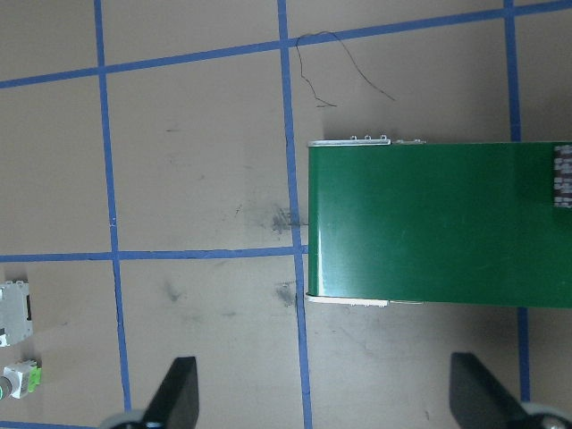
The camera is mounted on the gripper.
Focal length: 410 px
### Given pixel (402, 218) and pixel (37, 256), return the one farther from the camera. Answer in a sentence.
Pixel (37, 256) is the more distant one.

### Compute the depth of pixel (271, 188) in camera coordinates. Answer in a sentence.
Its depth is about 19.4 inches.

### What's the depth of pixel (71, 134) in this frame? Tell me briefly.
Roughly 21.4 inches.

### Is pixel (141, 383) farther from the camera than pixel (440, 63), or is it the other way around? Answer in a sentence.
It's pixel (141, 383).

### How far from the camera would you say pixel (539, 73) is? Answer in a sentence.
It's about 16.8 inches away.

### What's the 3D distance pixel (402, 218) to pixel (37, 256)? Tell me briefly.
Estimated: 19.1 inches.

### Pixel (440, 63) is how far from pixel (141, 383)? Tell me briefly.
21.0 inches or so.

